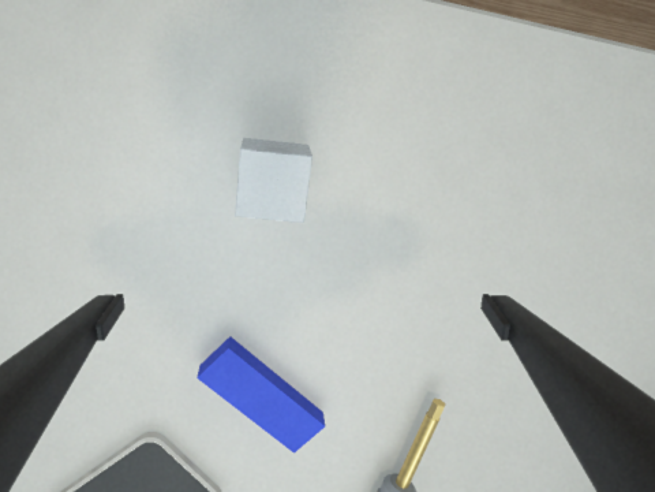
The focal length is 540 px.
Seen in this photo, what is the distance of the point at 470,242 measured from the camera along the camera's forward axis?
298mm

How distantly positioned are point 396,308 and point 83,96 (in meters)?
0.195

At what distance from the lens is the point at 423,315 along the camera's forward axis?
0.310 m

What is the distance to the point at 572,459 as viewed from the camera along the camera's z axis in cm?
35.6

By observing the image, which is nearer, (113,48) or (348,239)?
(113,48)

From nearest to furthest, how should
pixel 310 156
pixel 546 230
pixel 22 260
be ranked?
pixel 310 156, pixel 22 260, pixel 546 230

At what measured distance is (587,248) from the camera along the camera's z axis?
1.002ft

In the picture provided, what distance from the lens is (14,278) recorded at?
28.0 centimetres

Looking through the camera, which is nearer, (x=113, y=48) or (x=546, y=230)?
(x=113, y=48)

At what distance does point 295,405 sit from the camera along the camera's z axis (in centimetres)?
30.7

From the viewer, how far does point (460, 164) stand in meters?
0.282

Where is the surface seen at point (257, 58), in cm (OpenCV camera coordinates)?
(-3.3, -8.9, 25.5)

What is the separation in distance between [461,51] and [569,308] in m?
0.158

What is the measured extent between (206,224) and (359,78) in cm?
10.6

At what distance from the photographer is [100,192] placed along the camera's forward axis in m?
0.269

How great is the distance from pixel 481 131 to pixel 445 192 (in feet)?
0.113

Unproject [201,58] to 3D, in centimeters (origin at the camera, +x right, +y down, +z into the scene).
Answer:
(-5.9, -8.8, 25.2)
